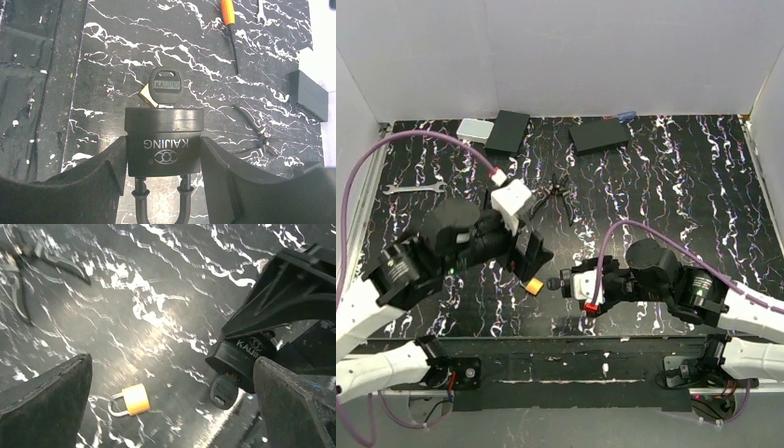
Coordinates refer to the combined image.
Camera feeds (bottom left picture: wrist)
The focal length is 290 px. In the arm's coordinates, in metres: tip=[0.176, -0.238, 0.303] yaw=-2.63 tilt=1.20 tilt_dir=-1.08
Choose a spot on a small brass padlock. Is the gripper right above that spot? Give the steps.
Small brass padlock: at (131, 400)
Spot straight below the gripper: (159, 401)
Gap right in the picture ~ -0.040 m
Gap up in the picture ~ 0.000 m
Picture right, in the arm's axes = (cos(yaw), sin(yaw)) = (cos(-2.63), sin(-2.63)) = (-0.872, -0.490)
Picture up, in the arm's axes = (-sin(yaw), cos(yaw)) = (0.490, -0.872)
Move = gap right * picture right + gap up * picture up = -0.040 * (-0.872, -0.490) + 0.000 * (0.490, -0.872) = (0.035, 0.020) m
Target = tip + move = (0.176, -0.238) + (0.035, 0.020) = (0.211, -0.218) m
Length of the move = sqrt(0.035**2 + 0.020**2) = 0.040 m
Lined up (within 0.02 m)? 0.040 >= 0.02, so no
